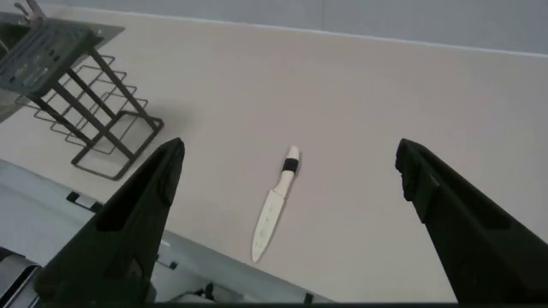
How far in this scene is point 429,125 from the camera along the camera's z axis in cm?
43.7

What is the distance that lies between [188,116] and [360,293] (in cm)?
39.3

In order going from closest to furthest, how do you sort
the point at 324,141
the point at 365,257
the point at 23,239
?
the point at 365,257 < the point at 324,141 < the point at 23,239

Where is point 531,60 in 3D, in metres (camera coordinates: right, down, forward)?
(0.450, -0.161, 0.480)

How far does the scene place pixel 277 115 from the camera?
0.49 meters

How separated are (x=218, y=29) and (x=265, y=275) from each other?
538 mm

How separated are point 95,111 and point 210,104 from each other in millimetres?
236

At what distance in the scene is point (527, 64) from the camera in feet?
1.56

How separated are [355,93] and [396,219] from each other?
8.93 inches

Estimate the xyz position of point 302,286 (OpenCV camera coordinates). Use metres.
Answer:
(0.038, 0.164, 0.344)

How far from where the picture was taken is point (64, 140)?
1.726 feet

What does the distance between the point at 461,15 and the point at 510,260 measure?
2.056ft

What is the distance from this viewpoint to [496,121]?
0.43 meters

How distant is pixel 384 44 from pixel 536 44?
26.4 cm

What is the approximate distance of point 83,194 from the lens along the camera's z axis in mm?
462

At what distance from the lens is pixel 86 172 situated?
1.571 ft

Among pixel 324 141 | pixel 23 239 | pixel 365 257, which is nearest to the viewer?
pixel 365 257

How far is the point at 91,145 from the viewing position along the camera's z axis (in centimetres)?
50.0

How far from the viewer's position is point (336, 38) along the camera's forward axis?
22.46 inches

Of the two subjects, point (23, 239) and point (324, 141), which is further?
point (23, 239)

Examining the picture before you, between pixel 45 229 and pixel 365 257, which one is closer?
pixel 365 257

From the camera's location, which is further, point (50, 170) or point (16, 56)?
point (50, 170)

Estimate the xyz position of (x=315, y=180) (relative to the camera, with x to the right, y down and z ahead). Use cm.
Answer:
(6.4, 3.9, 41.3)
